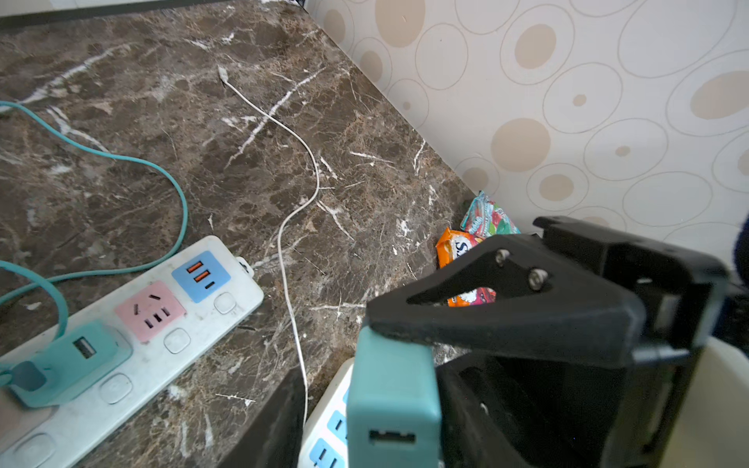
1. When rendering a z-buffer whose values increase with distance from the camera, which has the larger value, the teal charger or the plug?
A) the plug
B) the teal charger
B
2. If the plug were spun around to face directly toward the teal charger, which side of the picture would it be facing, left or right?
A) left
B) right
A
3. After img = np.fliplr(img), which side of the teal charger is the plug on, right or left?
A) left
B) right
A
4. Suppose a depth-based mist overlay is applied to the picture. Which of the plug or the teal charger would be hidden more by the mist?
A) the teal charger
B) the plug
A
